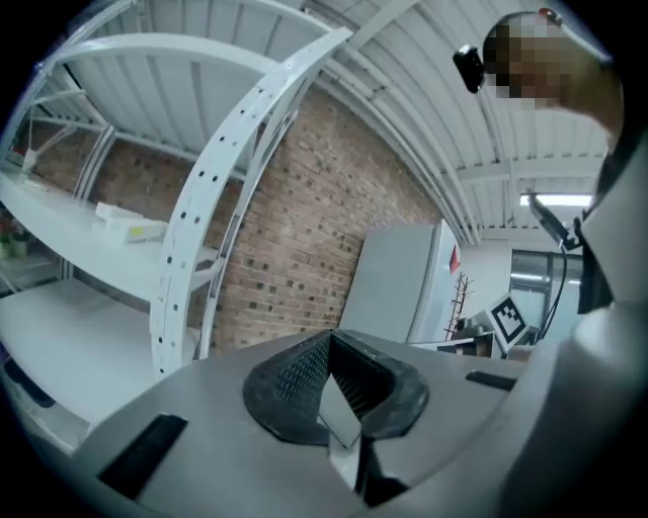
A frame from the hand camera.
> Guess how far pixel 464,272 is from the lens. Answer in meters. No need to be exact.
roughly 2.74m
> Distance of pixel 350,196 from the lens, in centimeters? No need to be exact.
roughly 113cm
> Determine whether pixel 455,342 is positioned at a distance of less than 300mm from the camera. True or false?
true
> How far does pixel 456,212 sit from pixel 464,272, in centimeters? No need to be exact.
roughly 169cm
